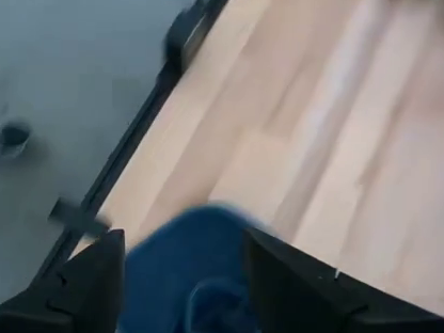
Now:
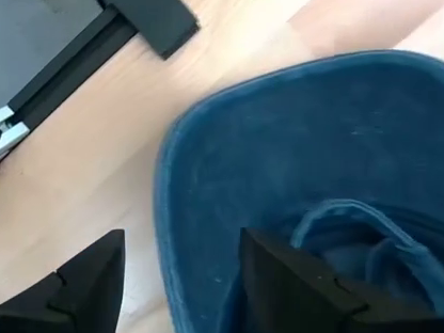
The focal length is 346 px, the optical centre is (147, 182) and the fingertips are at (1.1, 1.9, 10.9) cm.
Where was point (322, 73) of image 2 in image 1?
[182, 221]
